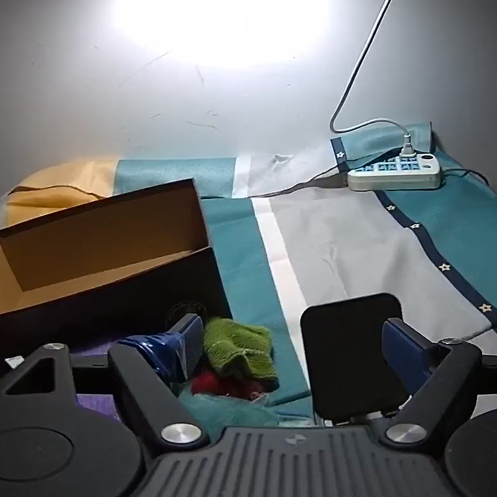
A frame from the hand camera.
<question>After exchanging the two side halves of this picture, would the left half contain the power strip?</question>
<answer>yes</answer>
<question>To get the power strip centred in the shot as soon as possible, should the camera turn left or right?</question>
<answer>right</answer>
